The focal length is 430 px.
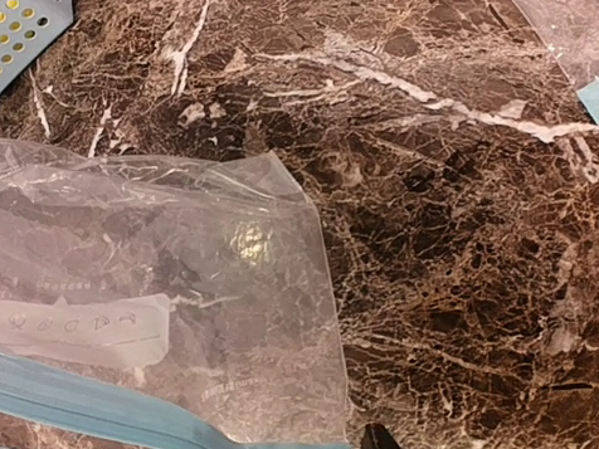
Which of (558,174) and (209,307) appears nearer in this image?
(558,174)

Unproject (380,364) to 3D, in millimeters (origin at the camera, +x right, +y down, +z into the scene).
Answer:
(32, 55, 163)

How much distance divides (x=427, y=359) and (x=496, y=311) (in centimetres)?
3.3

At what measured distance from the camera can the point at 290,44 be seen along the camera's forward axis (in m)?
0.20

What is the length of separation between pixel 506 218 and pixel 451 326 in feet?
0.16

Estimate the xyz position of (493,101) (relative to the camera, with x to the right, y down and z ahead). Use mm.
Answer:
(83, -52, 166)

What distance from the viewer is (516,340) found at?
0.15 m

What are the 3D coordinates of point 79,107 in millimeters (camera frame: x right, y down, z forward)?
(-144, -77, 252)

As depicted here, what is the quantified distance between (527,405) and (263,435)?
108mm

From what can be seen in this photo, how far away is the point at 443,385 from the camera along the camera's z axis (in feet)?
0.50

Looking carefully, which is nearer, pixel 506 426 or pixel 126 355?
pixel 506 426

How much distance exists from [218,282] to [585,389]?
16.1 centimetres

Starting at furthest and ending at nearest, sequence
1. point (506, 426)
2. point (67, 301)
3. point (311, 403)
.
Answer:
point (67, 301) → point (311, 403) → point (506, 426)

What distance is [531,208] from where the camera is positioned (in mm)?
154

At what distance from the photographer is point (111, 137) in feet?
0.77

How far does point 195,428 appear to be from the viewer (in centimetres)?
8.1

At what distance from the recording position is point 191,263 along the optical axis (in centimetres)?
19.1

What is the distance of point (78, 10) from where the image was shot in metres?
0.28

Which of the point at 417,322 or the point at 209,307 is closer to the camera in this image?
the point at 417,322

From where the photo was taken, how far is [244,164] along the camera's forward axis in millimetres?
200

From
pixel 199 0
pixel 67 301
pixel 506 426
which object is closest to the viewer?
pixel 506 426

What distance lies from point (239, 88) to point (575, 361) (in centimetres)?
19.6

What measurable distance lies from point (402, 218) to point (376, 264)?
0.070 ft
